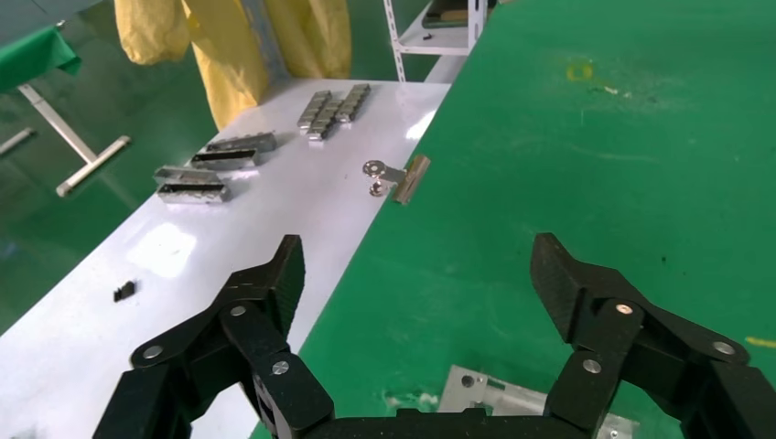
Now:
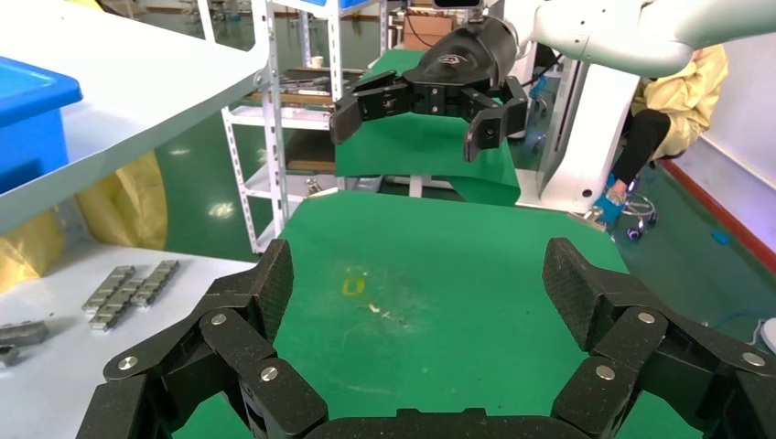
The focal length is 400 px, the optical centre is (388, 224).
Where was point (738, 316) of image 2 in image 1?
out of view
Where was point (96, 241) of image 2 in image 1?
[292, 76]
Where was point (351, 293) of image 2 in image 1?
[579, 78]
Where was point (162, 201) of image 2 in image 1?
[346, 28]
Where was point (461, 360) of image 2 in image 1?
[742, 132]
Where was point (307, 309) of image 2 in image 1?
[530, 94]
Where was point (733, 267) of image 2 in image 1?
out of view
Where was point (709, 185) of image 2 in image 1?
out of view
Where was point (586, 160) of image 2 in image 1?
out of view
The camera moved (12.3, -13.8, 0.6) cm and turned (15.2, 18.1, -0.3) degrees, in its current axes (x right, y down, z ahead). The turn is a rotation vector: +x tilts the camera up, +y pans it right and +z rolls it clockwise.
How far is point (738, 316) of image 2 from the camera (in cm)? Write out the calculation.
In image 1: out of view, so can't triangulate
Estimated depth ≈ 173.8 cm
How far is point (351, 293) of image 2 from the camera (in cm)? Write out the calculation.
In image 1: (579, 78)
Lens distortion: small
With the camera's turn undone = (579, 78) rotated by (-15.2, -18.1, 0.3) degrees = (434, 199)
Parallax in y = 199 − 293 = -94 px
Pixels from centre = 199 − 224 = -25 px
Depth = (focal length × move down − pixels from centre × move ahead) / parallax = (400 × (-13.8) − (-25) × 0.6) / (-94) = (-5520 − (-15)) / (-94) = -5505 / (-94) = 58.6 cm
